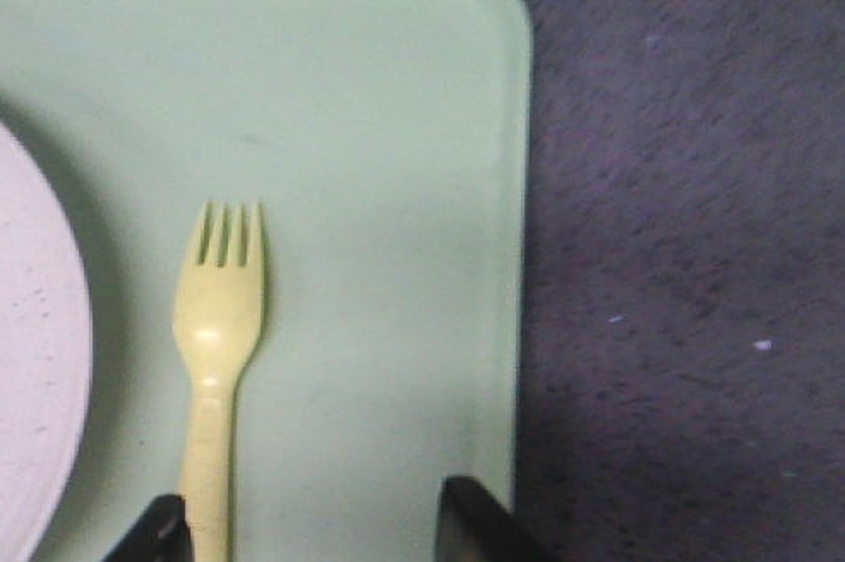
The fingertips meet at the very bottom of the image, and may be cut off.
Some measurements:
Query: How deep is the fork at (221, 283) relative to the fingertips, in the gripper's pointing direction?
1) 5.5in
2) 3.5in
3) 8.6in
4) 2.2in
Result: 1
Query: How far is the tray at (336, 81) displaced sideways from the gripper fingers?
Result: Right 0.2in.
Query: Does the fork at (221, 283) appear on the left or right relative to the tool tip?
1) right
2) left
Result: 2
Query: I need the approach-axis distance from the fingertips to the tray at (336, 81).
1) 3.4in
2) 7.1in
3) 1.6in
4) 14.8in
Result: 2
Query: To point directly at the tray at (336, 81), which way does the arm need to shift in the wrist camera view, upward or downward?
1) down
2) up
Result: 2
